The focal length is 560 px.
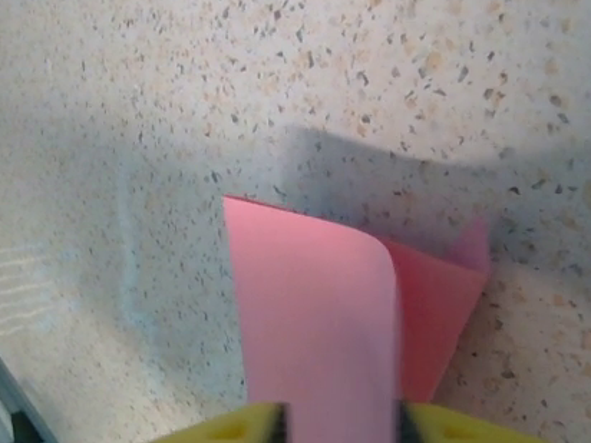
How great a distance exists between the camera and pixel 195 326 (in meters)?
0.245

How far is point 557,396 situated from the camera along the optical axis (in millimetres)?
116

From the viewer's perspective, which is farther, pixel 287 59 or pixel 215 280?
pixel 215 280

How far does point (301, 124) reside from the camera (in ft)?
0.555

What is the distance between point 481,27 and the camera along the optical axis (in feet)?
0.386

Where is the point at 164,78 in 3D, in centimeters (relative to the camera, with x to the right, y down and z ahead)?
(-5.3, -5.9, 23.3)

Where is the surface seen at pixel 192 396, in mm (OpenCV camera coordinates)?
(-46, 80, 258)

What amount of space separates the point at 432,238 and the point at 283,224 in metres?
0.046

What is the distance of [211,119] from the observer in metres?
0.210

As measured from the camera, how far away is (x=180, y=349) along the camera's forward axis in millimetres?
262

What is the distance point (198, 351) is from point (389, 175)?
0.139 meters

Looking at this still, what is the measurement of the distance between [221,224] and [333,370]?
0.078 m

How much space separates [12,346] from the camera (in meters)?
0.566

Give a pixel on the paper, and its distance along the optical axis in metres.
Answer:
(311, 304), 0.163 metres

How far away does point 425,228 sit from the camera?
0.452ft

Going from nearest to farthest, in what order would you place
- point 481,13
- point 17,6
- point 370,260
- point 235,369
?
point 481,13
point 370,260
point 235,369
point 17,6

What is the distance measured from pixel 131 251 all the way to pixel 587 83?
235mm

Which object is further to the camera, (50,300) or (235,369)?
(50,300)
